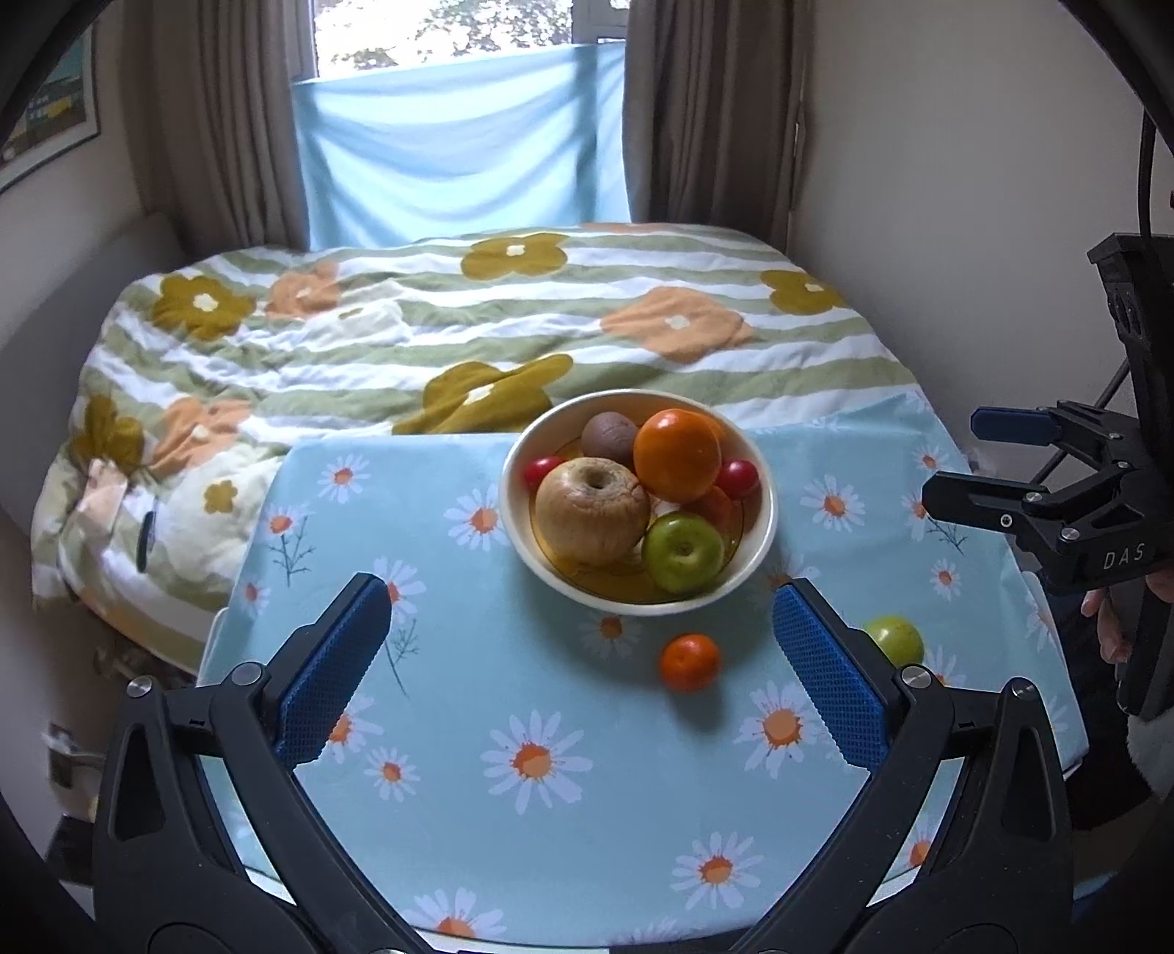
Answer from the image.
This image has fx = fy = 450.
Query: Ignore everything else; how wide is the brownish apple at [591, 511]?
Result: Roughly 0.071 m.
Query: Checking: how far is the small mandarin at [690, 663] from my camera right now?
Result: Around 0.231 m.
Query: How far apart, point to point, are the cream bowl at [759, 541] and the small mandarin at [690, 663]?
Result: 0.101 m
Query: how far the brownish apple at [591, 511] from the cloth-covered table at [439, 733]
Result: approx 0.169 m
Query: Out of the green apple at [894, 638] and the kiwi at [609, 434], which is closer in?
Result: The nearer one is the green apple.
